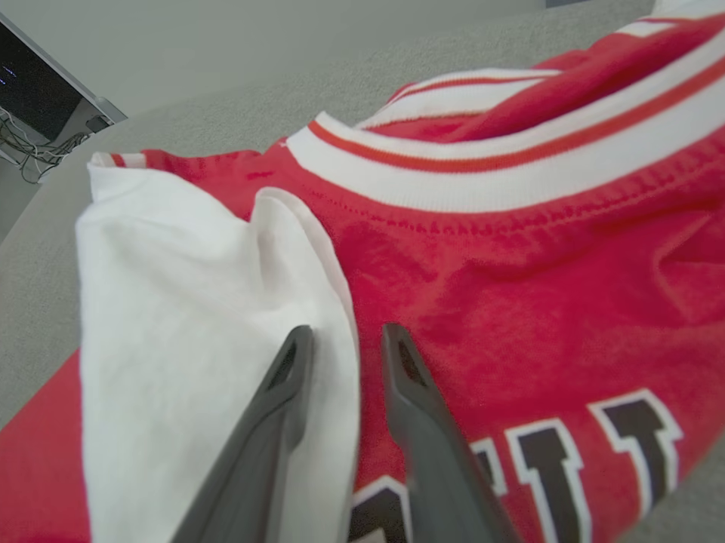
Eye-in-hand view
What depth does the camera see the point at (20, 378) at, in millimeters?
approx. 210 mm
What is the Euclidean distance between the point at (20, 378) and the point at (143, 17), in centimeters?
approx. 69.2 cm
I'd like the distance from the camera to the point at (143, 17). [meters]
approx. 0.648 m
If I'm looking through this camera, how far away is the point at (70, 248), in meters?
approx. 0.266 m
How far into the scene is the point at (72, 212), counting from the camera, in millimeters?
approx. 304 mm
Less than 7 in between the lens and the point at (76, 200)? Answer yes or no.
no
